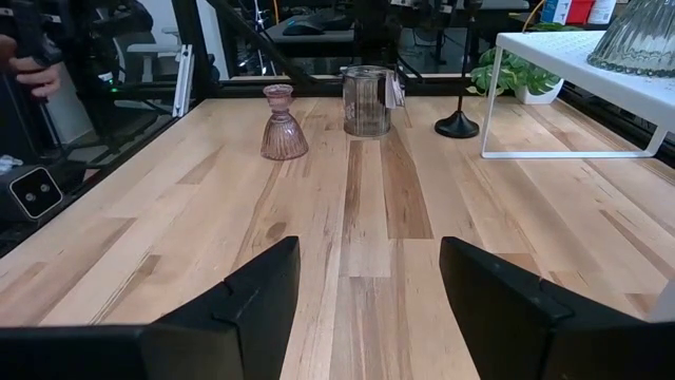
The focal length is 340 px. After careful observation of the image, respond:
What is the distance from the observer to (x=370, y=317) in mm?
258

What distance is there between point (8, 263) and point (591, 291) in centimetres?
50.7

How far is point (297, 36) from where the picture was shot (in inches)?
39.58

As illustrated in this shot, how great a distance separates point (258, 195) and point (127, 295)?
6.59 inches

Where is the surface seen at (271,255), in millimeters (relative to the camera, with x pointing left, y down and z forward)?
(19, 16, 88)

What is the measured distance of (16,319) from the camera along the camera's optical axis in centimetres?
25.9

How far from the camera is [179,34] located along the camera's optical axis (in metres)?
0.651

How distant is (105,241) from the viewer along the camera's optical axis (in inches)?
13.20

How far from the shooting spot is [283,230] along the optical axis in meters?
0.346

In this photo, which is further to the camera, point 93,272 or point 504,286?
point 93,272

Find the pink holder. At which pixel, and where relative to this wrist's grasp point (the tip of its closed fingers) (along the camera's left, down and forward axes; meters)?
(284,125), offset (0.092, -0.111, 0.362)

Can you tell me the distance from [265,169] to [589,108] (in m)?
0.563

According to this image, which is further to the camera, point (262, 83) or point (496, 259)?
point (262, 83)

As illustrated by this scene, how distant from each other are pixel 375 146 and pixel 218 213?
248mm

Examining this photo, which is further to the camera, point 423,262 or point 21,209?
point 21,209

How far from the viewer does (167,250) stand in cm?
32.3

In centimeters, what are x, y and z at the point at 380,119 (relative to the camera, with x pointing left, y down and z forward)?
(-5.6, -11.2, 52.4)

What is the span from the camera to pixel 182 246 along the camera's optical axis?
12.92 inches
